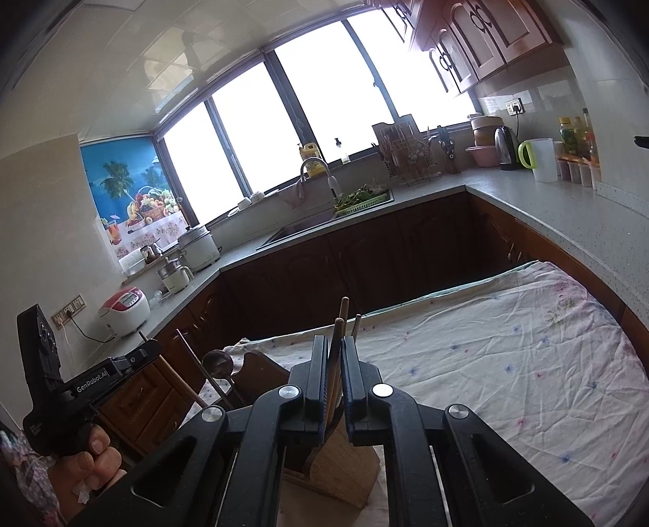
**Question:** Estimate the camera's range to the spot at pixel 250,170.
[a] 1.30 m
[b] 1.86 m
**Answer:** b

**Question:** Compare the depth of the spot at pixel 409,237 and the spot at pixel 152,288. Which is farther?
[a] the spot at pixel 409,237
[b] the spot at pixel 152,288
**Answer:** b

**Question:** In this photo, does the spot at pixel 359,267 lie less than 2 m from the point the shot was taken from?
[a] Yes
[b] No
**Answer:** a

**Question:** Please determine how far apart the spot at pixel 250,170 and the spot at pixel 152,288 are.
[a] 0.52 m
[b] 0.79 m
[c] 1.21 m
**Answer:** c

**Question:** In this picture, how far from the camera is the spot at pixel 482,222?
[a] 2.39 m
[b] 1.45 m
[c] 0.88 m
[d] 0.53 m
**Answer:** c

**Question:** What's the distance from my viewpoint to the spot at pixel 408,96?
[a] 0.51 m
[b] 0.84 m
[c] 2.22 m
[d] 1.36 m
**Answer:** d

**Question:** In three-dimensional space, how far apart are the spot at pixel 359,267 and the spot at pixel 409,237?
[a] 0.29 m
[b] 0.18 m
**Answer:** a

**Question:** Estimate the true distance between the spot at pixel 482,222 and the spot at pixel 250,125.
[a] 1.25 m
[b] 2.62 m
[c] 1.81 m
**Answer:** c

